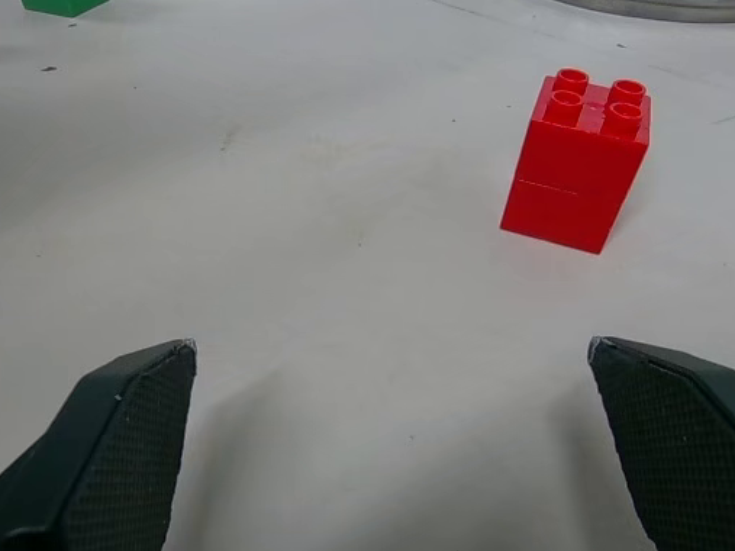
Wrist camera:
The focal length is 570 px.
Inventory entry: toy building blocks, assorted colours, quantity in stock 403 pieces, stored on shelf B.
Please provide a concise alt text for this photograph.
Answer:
A red toy block with round studs stands on a pale, lightly marked surface in front of two dark gripper fingers.
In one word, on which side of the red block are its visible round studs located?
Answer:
Top
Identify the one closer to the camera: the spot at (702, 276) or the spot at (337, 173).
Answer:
the spot at (702, 276)
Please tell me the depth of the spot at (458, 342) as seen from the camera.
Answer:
about 5.5 inches
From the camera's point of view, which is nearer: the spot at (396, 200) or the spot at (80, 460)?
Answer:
the spot at (80, 460)
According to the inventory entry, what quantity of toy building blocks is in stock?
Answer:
The quantity in stock is 403 pieces.
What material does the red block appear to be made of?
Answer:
The red block appears to be made of plastic.
